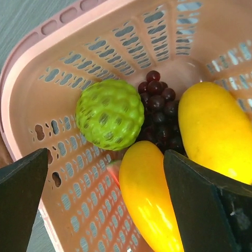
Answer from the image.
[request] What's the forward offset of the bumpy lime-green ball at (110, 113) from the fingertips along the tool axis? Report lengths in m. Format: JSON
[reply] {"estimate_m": 0.053}
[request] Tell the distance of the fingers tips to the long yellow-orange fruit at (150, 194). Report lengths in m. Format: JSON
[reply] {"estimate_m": 0.071}
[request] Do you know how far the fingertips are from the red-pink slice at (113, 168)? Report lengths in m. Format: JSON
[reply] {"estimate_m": 0.095}
